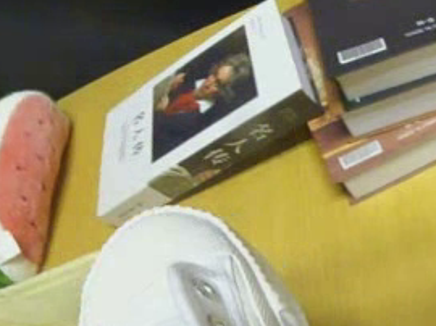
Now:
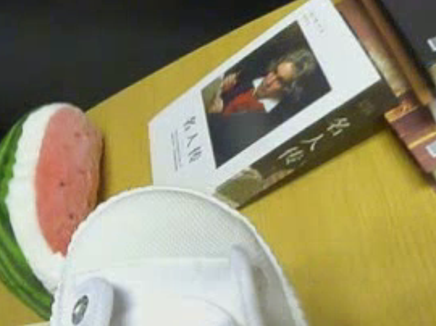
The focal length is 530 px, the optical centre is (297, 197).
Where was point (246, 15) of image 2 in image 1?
[212, 15]
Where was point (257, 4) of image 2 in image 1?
[225, 4]
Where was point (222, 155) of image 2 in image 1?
[157, 151]
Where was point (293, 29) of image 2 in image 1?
[239, 33]
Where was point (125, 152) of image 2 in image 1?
[85, 141]
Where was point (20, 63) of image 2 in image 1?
[6, 49]
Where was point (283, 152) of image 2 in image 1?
[209, 153]
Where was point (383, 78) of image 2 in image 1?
[310, 86]
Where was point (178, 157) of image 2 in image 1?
[123, 149]
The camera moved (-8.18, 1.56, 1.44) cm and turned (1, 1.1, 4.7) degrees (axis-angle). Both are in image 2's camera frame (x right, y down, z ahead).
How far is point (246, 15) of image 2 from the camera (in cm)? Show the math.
In image 1: (212, 15)
Lens distortion: too large to triangulate
Depth by eye: about 76.1 cm
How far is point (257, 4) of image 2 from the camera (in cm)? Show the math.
In image 1: (225, 4)
Lens distortion: too large to triangulate
Depth by eye: about 74.9 cm
